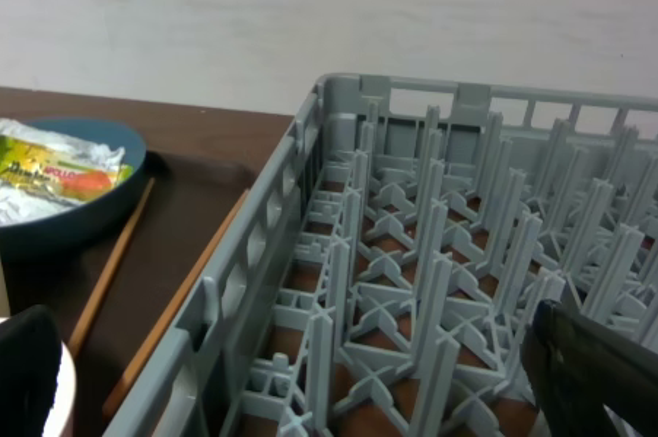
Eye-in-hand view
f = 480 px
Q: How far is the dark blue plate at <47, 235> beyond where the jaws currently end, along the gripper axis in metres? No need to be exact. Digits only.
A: 0.23
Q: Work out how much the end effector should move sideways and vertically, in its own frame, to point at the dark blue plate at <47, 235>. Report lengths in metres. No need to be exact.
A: left 0.18 and down 0.12
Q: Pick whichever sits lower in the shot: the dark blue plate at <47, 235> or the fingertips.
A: the fingertips
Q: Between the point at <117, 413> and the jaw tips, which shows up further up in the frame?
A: the jaw tips
